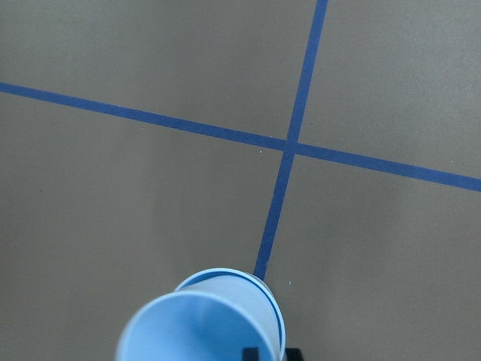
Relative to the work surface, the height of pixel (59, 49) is 0 mm.
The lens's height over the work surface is 299 mm.
